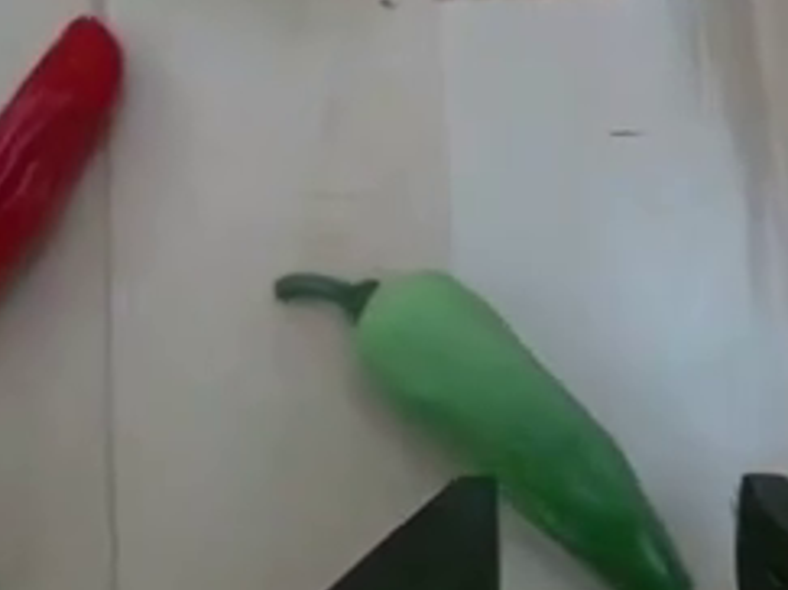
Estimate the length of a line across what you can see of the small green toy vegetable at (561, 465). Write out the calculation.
Real size: about 5.3 cm
Endpoints: (365, 284), (691, 585)
Size in the image = sqrt((691 - 365)^2 + (585 - 284)^2) = 444 px
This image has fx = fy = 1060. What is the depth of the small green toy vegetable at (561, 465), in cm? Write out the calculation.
Depth = focal length * real size / size in the image = 1060 * 5.3 / 444 = 12.7 cm
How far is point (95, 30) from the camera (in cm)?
13.2
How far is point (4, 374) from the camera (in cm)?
13.0
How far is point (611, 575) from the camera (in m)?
0.122
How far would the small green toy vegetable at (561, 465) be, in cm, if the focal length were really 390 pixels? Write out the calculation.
Depth = focal length * real size / size in the image = 390 * 5.3 / 444 = 4.7 cm
